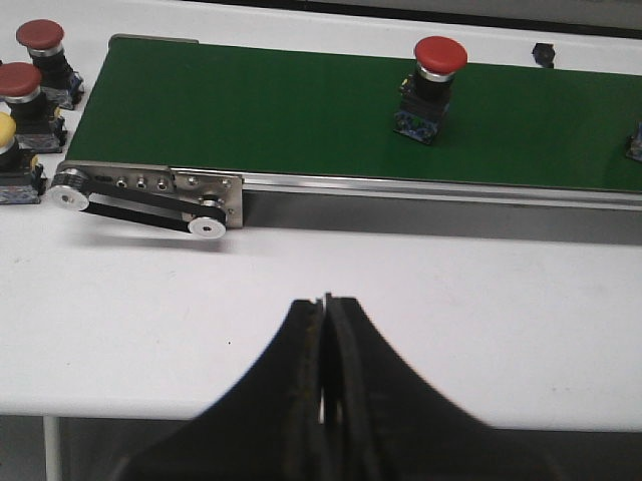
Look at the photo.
If the two objects switched spots, which would shift left in the camera's view, the yellow button at (7, 124) or the red button at (442, 55)?

The red button

If the red button at (442, 55) and the yellow button at (7, 124) swapped places, which way would the yellow button at (7, 124) have to move across the image, left or right?

Right

